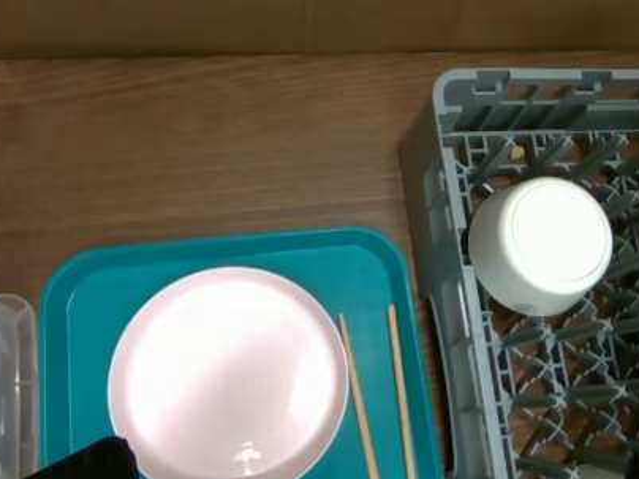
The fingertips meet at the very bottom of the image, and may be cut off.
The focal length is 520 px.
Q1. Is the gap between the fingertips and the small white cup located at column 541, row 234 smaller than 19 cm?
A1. No.

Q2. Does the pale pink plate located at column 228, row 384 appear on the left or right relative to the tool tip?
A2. left

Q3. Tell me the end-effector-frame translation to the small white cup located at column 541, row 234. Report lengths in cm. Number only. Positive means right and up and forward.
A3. [12.4, -6.9, 30.6]

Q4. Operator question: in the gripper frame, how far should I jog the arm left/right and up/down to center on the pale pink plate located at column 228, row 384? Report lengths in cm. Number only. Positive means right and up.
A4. [-12.8, -19.0]

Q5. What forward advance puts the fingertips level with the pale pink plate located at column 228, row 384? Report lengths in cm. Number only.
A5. 27.5

